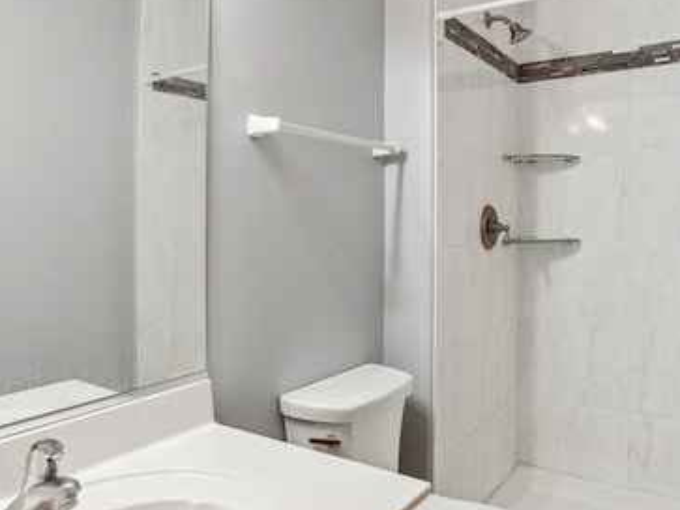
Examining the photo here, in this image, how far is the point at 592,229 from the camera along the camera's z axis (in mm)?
2582

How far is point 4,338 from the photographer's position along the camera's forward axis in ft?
3.36

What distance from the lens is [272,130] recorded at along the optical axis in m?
1.43

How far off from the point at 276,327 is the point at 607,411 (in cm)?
166

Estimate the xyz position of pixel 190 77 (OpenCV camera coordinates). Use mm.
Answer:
(-326, -385, 1300)

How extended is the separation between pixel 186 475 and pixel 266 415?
0.47m

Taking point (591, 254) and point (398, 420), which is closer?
point (398, 420)

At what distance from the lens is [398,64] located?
197cm

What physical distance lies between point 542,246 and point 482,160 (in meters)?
0.62

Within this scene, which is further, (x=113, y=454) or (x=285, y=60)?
(x=285, y=60)

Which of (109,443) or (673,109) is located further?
(673,109)

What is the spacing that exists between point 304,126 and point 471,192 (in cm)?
81

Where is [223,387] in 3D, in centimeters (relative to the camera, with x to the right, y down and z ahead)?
(-27, 30, 144)

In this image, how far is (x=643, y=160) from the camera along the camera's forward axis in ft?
8.06

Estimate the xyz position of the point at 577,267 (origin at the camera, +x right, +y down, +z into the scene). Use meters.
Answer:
(0.99, 0.04, 2.63)

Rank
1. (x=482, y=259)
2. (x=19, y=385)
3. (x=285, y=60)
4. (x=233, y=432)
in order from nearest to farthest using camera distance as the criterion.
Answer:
(x=19, y=385) → (x=233, y=432) → (x=285, y=60) → (x=482, y=259)

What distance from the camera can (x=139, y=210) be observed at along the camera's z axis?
1227 millimetres

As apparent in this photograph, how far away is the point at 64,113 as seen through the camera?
42.4 inches

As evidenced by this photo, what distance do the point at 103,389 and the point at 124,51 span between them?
66 centimetres

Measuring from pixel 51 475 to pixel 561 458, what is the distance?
2.29 m

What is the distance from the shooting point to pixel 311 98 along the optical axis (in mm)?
1666

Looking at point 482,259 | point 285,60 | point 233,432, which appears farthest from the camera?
point 482,259

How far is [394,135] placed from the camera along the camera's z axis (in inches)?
78.4
